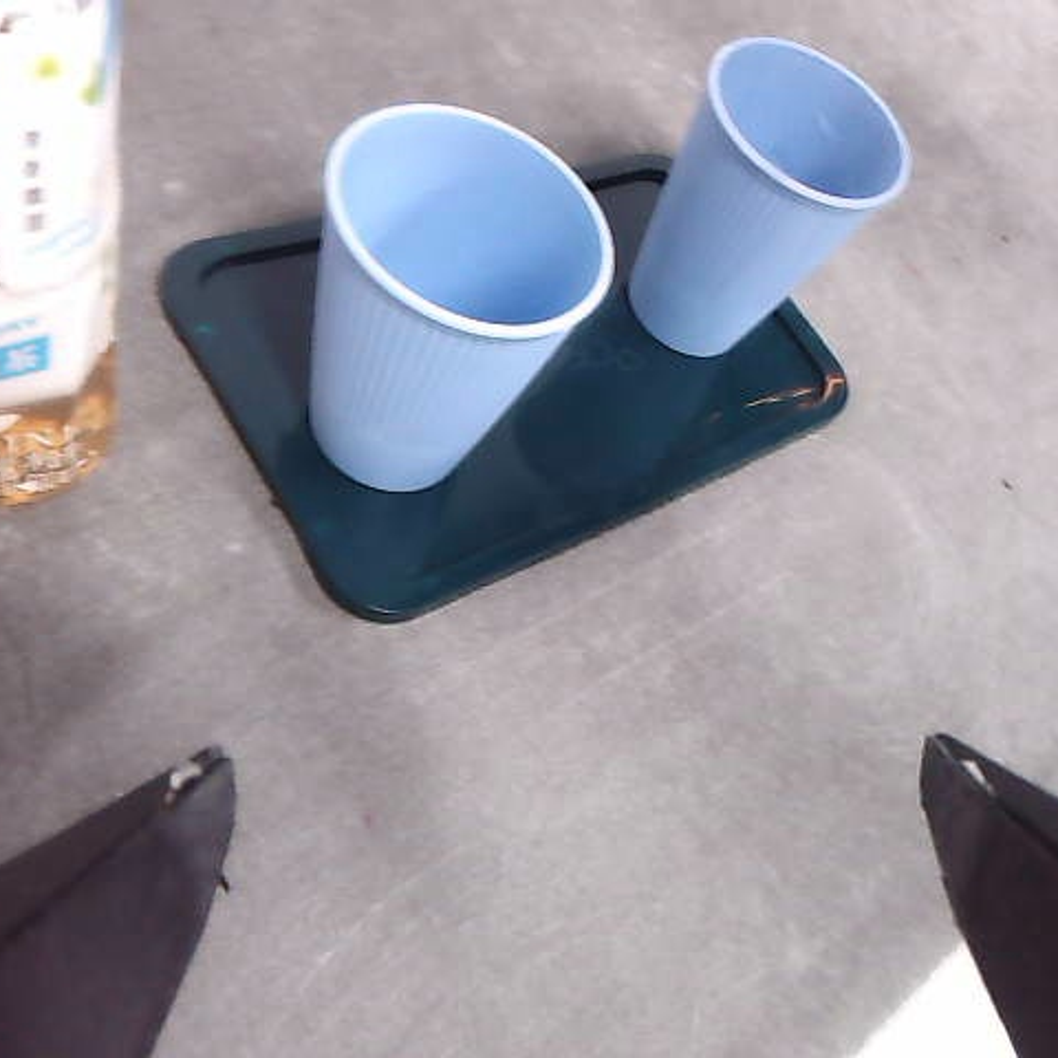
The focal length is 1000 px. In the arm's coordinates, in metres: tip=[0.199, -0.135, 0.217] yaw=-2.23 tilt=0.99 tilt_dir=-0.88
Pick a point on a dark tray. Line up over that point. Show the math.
Dark tray: at (624, 424)
Spot straight below the gripper: (358, 1019)
Gap right in the picture ≈ 0.078 m
Gap up in the picture ≈ 0.224 m
Picture right, in the arm's axes = (cos(yaw), sin(yaw)) = (cos(-2.23), sin(-2.23)) = (-0.612, -0.790)
Picture up, in the arm's axes = (-sin(yaw), cos(yaw)) = (0.790, -0.612)
Move = gap right × picture right + gap up × picture up = 0.078 × (-0.612, -0.790) + 0.224 × (0.790, -0.612) = (0.129, -0.199) m
Target = tip + move = (0.199, -0.135) + (0.129, -0.199) = (0.328, -0.334) m
Length of the move = √(0.129² + (-0.199)²) = 0.237 m
Lined up before the move (within 0.02 m)? 0.237 ≥ 0.02, so no
